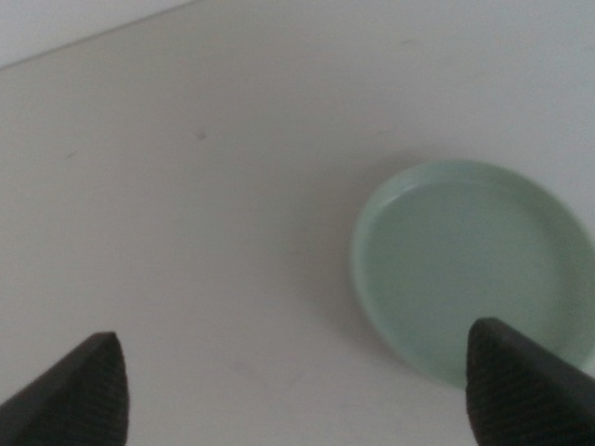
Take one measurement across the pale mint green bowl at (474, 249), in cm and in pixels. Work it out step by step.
Actual size ≈ 19.9 cm
Edge pixels: (358, 290), (594, 248)
Size in pixels = sqrt((594 - 358)^2 + (290 - 248)^2) = 240 px
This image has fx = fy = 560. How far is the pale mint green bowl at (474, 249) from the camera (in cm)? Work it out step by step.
Depth = focal length * actual size / size in pixels = 560 * 19.9 / 240 = 46.4 cm
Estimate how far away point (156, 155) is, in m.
0.503
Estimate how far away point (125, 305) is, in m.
0.441
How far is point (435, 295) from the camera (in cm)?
44.1
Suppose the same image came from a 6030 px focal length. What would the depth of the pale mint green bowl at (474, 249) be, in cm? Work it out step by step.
Depth = focal length * actual size / size in pixels = 6030 * 19.9 / 240 = 500.0 cm
